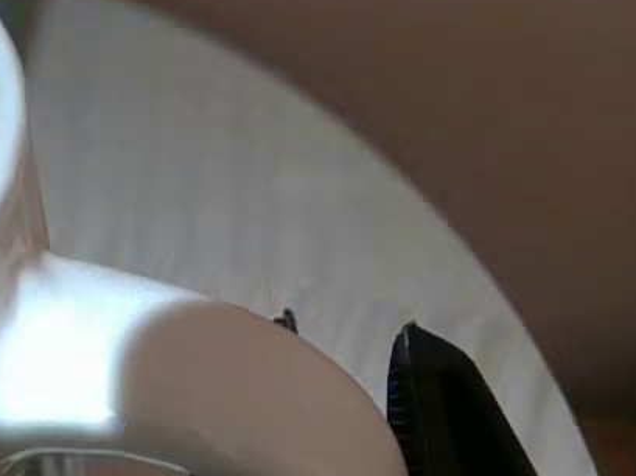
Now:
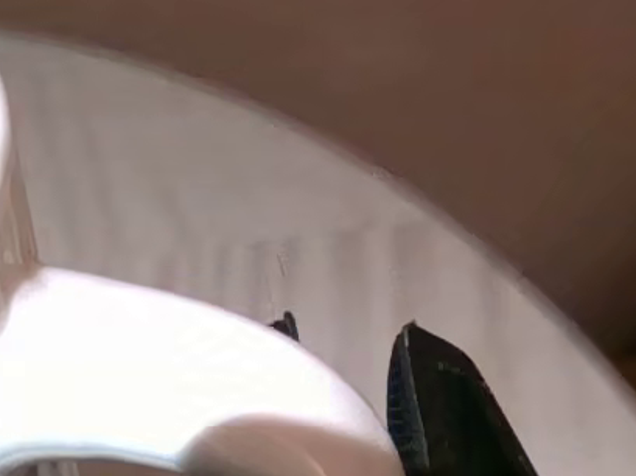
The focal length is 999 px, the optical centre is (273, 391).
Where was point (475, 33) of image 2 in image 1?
[609, 134]
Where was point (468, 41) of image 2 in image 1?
[602, 137]
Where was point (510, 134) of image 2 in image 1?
[613, 215]
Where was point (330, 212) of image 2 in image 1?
[438, 288]
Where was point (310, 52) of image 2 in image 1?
[465, 108]
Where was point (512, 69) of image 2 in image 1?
[631, 168]
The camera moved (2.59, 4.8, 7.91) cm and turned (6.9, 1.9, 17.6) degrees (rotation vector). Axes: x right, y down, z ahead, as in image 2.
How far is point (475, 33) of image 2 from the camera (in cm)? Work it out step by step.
Same point in image 1: (609, 134)
Lens distortion: small
Corrected for the turn = (609, 134) rotated by (-6.9, -1.9, -17.6) degrees = (492, 179)
Parallax in y = 179 - 33 = 146 px
Pixels from centre = 179 - 391 = -212 px
Depth = (focal length · move down - pixels from centre · move ahead) / parallax = (999 · 4.8 - (-212) · 7.91) / 146 = (4795.2 - (-1676.92)) / 146 = 6472.12 / 146 = 44.3 cm
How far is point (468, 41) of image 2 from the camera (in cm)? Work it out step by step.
Same point in image 1: (602, 137)
Lens distortion: small
Corrected for the turn = (602, 137) rotated by (-6.9, -1.9, -17.6) degrees = (487, 183)
Parallax in y = 183 - 41 = 142 px
Pixels from centre = 183 - 391 = -208 px
Depth = (focal length · move down - pixels from centre · move ahead) / parallax = (999 · 4.8 - (-208) · 7.91) / 142 = (4795.2 - (-1645.28)) / 142 = 6440.48 / 142 = 45.4 cm
